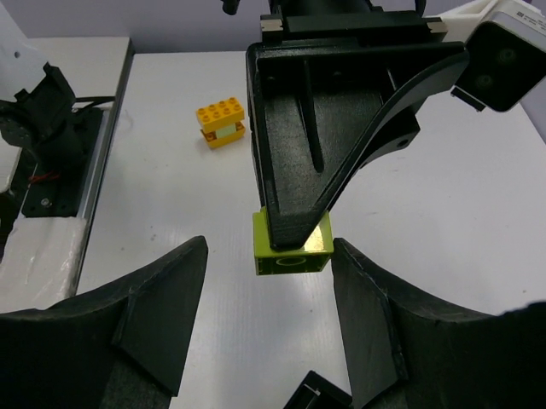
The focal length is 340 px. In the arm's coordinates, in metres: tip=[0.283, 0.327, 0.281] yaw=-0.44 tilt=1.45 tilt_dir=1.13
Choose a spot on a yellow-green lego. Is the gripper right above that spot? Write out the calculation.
Yellow-green lego: pixel (311, 257)
Where the gripper would land: (267, 244)
Gap right in the picture ≈ 0.019 m
Gap up in the picture ≈ -0.011 m
Picture right, in the arm's axes = (cos(yaw), sin(yaw)) = (cos(-0.44), sin(-0.44)) = (0.905, -0.426)
Picture up, in the arm's axes = (-sin(yaw), cos(yaw)) = (0.426, 0.905)
Move = gap right × picture right + gap up × picture up = 0.019 × (0.905, -0.426) + (-0.011) × (0.426, 0.905) = (0.013, -0.018) m
Target = tip + move = (0.283, 0.327) + (0.013, -0.018) = (0.296, 0.309) m
Length of the move = √(0.013² + (-0.018)²) = 0.022 m
Lined up (within 0.02 m)? 0.022 ≥ 0.02, so no
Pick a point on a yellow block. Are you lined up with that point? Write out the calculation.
Yellow block: pixel (215, 117)
Where the gripper would land: (267, 244)
Gap right in the picture ≈ -0.079 m
Gap up in the picture ≈ 0.290 m
Picture right, in the arm's axes = (cos(yaw), sin(yaw)) = (cos(-0.44), sin(-0.44)) = (0.905, -0.426)
Picture up, in the arm's axes = (-sin(yaw), cos(yaw)) = (0.426, 0.905)
Move = gap right × picture right + gap up × picture up = -0.079 × (0.905, -0.426) + 0.290 × (0.426, 0.905) = (0.052, 0.296) m
Target = tip + move = (0.283, 0.327) + (0.052, 0.296) = (0.335, 0.623) m
Length of the move = √(0.052² + 0.296²) = 0.301 m
Lined up (within 0.02 m)? 0.301 ≥ 0.02, so no
